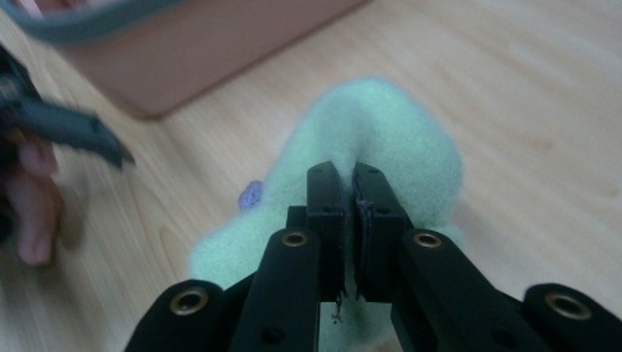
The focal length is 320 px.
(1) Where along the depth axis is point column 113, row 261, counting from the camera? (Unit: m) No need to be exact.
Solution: 0.18
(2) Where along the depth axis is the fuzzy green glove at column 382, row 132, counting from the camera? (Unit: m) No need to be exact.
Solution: 0.10
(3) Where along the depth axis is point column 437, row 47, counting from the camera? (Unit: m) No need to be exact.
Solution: 0.25
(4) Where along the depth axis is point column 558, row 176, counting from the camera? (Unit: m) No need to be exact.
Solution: 0.19
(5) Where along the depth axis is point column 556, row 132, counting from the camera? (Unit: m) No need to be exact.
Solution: 0.21
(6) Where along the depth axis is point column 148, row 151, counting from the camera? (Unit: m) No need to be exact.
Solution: 0.22
